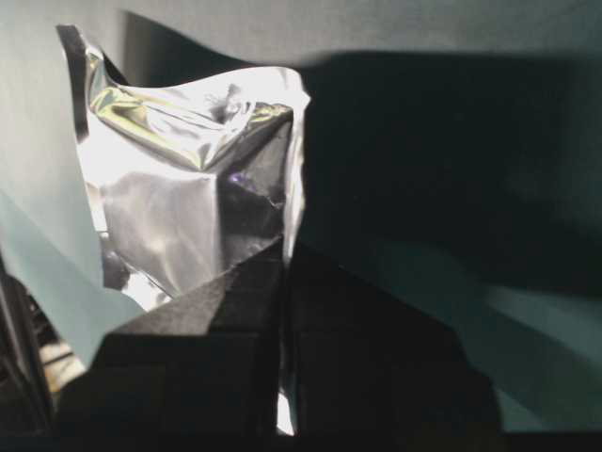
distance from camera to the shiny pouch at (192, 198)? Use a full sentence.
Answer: The distance from the camera to the shiny pouch at (192, 198) is 17.9 cm.
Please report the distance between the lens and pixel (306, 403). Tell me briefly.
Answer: The camera's distance to pixel (306, 403) comes out to 7.9 cm.
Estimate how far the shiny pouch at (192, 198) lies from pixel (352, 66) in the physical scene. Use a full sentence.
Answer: The vector from pixel (352, 66) to the shiny pouch at (192, 198) has a length of 6.4 cm.
